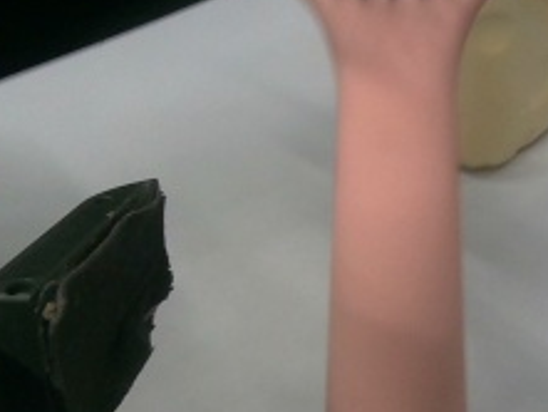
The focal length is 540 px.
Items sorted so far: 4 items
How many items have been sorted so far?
4 items

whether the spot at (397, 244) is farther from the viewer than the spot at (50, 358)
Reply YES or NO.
YES

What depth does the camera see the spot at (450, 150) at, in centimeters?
11

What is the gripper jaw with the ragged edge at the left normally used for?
Gripping and holding objects

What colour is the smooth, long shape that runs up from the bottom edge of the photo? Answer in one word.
Pink

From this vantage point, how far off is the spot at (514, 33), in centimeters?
23

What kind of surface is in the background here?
It is a plain, pale grey surface.

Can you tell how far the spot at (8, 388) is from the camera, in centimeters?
7

